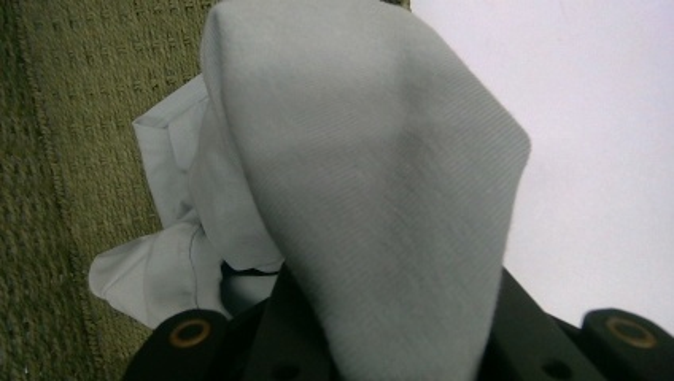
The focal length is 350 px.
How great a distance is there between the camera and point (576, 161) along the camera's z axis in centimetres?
31.2

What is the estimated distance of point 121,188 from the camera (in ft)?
0.88

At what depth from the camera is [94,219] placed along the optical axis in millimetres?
266

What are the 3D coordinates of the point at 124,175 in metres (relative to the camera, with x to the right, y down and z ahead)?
(-0.166, -0.012, 0.268)

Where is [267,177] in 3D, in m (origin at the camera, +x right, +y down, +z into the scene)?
(-0.014, -0.003, 0.069)

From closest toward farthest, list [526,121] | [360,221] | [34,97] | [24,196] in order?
1. [360,221]
2. [24,196]
3. [34,97]
4. [526,121]

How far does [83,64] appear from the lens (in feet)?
0.85

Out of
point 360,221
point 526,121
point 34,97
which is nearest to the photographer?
point 360,221

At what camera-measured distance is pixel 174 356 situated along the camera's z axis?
0.198ft

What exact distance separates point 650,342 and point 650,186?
355mm

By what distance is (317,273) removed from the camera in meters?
0.06

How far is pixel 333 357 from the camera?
61 millimetres

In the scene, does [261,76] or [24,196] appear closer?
[261,76]

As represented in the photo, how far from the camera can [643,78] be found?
313mm

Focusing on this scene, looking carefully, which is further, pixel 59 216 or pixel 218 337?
pixel 59 216

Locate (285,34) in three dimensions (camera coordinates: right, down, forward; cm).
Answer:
(-1.2, -3.6, 8.0)

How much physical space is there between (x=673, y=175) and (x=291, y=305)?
1.360 ft

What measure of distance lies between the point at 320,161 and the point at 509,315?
47 millimetres

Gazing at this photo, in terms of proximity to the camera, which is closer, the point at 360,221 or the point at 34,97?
the point at 360,221

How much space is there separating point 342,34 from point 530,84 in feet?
0.93

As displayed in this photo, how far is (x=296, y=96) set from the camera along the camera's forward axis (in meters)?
0.07

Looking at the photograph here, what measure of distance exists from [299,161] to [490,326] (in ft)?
0.16
